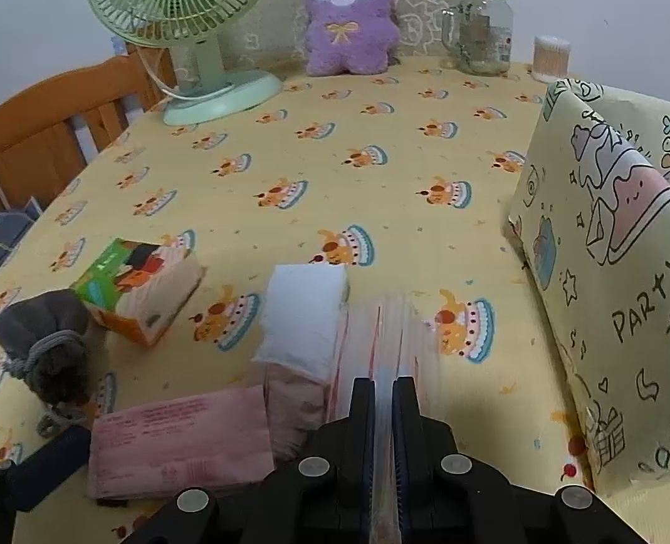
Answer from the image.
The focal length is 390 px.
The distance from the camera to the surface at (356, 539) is 6.3 cm.
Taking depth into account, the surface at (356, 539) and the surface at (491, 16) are 57.0 cm apart.
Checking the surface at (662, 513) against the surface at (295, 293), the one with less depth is the surface at (662, 513).
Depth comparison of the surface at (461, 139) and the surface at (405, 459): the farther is the surface at (461, 139).
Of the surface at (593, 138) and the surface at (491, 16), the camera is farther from the surface at (491, 16).
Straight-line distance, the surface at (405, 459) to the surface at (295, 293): 10.9 cm.
